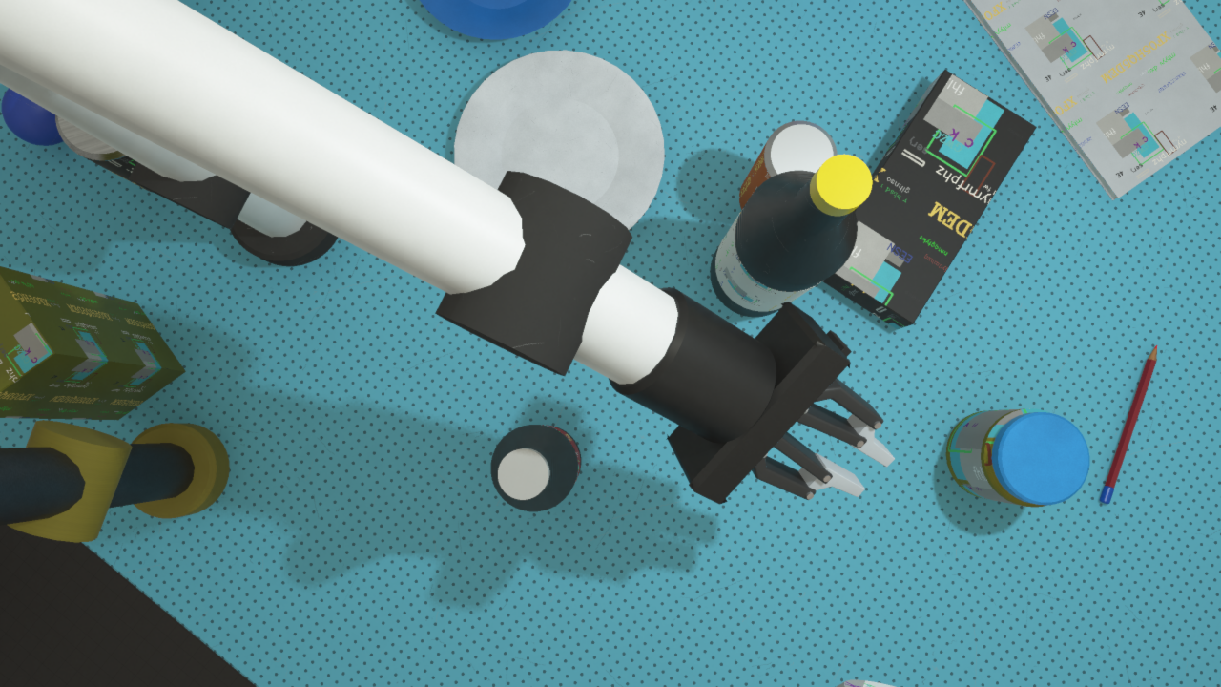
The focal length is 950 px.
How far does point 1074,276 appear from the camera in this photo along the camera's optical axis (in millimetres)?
814

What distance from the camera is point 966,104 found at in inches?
30.82

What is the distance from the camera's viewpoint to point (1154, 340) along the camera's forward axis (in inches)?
31.88

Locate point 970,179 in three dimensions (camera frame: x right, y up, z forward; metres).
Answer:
(0.294, 0.133, 0.777)

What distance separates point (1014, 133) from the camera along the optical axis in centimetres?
78.1

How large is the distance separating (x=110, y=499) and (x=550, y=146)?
432mm

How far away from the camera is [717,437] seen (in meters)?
0.51

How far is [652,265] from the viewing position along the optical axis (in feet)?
2.66

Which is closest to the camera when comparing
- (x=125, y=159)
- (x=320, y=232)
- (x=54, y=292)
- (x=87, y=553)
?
(x=54, y=292)

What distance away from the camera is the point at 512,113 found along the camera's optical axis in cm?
81.6

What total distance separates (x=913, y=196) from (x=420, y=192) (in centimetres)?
50.3

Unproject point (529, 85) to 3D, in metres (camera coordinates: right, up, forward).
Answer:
(-0.069, 0.220, 0.813)

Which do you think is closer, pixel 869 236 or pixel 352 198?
pixel 352 198

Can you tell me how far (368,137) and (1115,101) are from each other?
0.70m

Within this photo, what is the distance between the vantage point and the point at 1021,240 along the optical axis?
0.82 m

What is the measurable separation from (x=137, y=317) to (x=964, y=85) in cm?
70.6

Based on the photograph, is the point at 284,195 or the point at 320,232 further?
the point at 320,232
